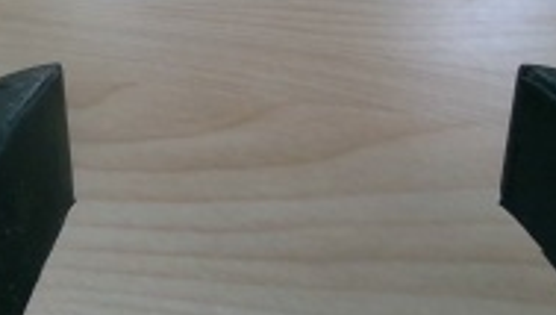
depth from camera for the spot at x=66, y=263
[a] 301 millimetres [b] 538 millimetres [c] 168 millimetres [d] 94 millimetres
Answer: c
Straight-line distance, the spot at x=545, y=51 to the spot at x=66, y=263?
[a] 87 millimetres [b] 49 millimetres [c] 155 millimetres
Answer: c
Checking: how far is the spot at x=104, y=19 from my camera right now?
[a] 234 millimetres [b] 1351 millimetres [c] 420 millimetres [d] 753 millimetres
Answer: a
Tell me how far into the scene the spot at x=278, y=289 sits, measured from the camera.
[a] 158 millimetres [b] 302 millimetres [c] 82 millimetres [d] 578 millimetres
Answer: a
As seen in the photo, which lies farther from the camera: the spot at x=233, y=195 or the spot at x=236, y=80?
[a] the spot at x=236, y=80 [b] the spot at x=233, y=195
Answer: a
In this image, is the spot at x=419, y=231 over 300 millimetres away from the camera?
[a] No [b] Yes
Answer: a
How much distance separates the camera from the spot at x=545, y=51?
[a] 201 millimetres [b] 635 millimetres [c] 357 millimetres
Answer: a
